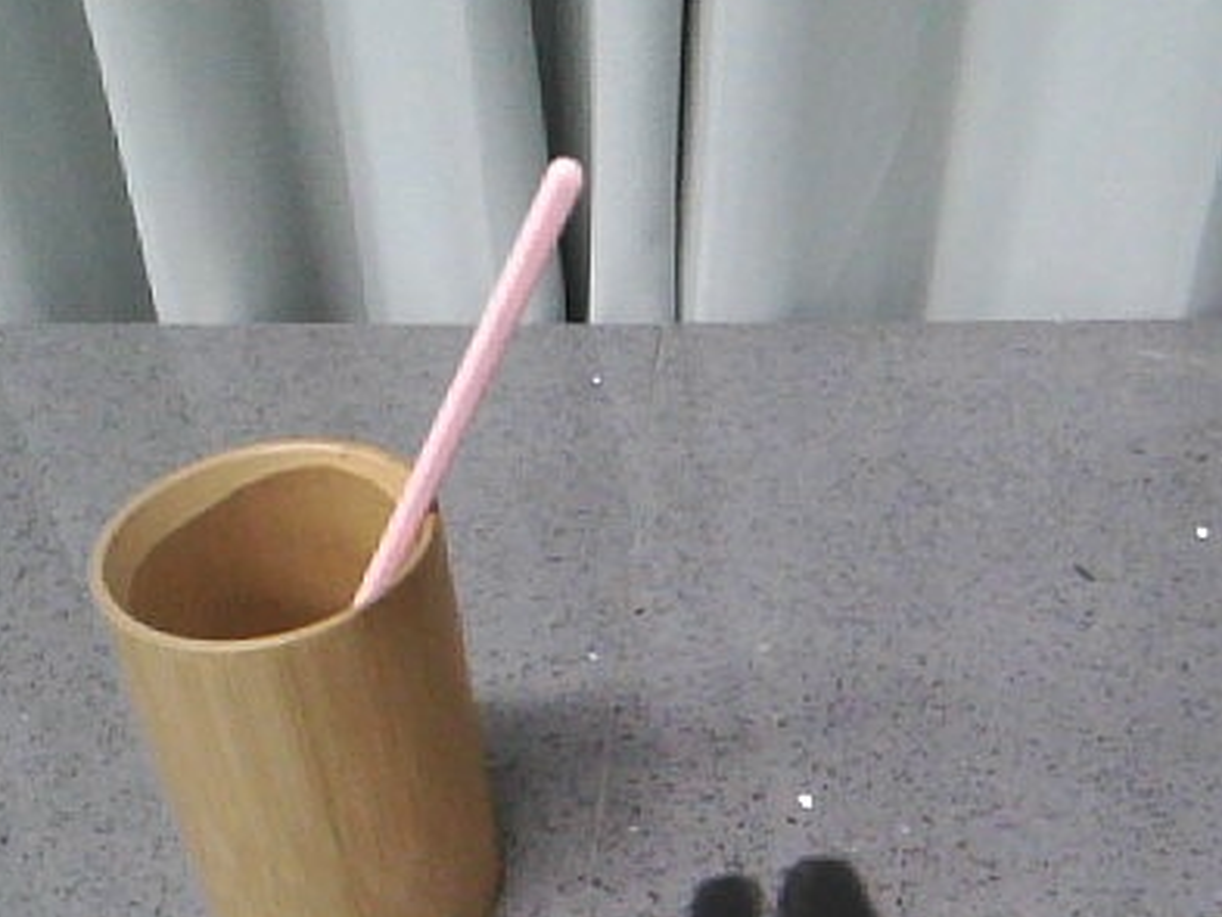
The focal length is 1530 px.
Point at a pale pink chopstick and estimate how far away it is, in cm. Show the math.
Location: (561, 191)
Edges: (371, 597), (572, 163)
Span in pixels = √((572 − 371)² + (597 − 163)²) = 478 px
Actual span ≈ 10.8 cm
Depth = focal length × actual span ÷ span in pixels = 1530 × 10.8 ÷ 478 = 34.6 cm
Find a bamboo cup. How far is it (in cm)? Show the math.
Location: (312, 725)
Edges: (161, 775), (463, 670)
Span in pixels = √((463 − 161)² + (775 − 670)²) = 320 px
Actual span ≈ 7.4 cm
Depth = focal length × actual span ÷ span in pixels = 1530 × 7.4 ÷ 320 = 35.4 cm
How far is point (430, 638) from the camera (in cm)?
36.7
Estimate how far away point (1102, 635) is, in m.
0.533
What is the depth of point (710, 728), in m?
0.497
